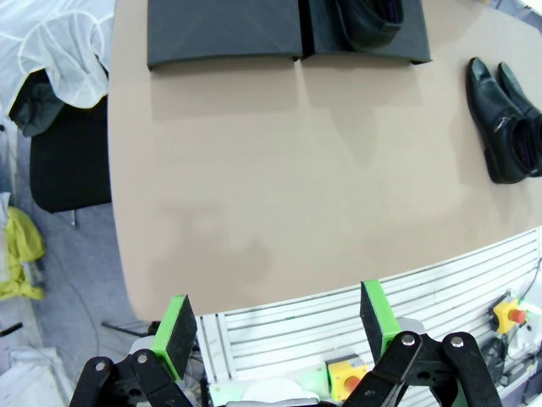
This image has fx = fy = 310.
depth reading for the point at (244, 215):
43 centimetres.
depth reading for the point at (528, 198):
54 centimetres.
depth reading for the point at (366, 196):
47 centimetres.
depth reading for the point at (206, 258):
42 centimetres.
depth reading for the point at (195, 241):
42 centimetres.
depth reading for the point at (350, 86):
47 centimetres.
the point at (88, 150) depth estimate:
85 centimetres.
